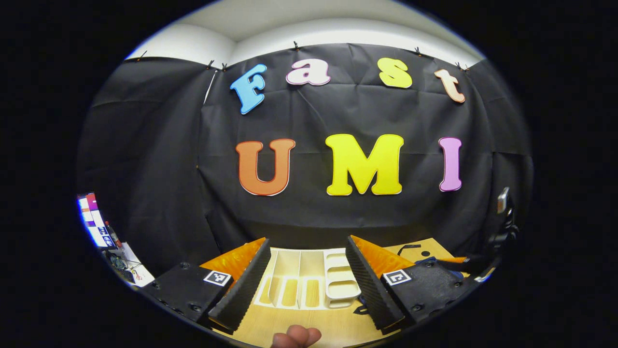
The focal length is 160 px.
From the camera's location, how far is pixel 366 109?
1.903ft

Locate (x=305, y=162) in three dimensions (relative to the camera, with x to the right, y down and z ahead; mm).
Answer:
(-11, -65, 646)

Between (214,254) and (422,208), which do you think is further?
(214,254)

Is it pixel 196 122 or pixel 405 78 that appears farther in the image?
pixel 196 122

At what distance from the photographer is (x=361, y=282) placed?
3.16 inches

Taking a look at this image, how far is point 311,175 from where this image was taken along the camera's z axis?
0.646m

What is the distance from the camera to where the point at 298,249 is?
2.366 ft

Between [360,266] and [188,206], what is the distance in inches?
33.18

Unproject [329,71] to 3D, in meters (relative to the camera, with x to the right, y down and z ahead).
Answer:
(0.104, -0.588, 0.589)

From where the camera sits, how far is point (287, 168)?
2.165ft

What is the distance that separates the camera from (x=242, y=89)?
0.657 meters

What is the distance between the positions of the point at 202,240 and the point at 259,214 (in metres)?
0.427

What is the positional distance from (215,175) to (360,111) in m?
0.784

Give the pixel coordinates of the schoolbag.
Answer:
[434, 261]

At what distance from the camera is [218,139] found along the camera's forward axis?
2.194 feet

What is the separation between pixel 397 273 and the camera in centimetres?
6.1

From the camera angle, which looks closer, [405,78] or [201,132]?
[405,78]

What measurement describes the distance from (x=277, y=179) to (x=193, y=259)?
74.5 centimetres

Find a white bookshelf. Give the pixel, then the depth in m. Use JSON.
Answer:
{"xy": [309, 284], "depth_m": 0.432}
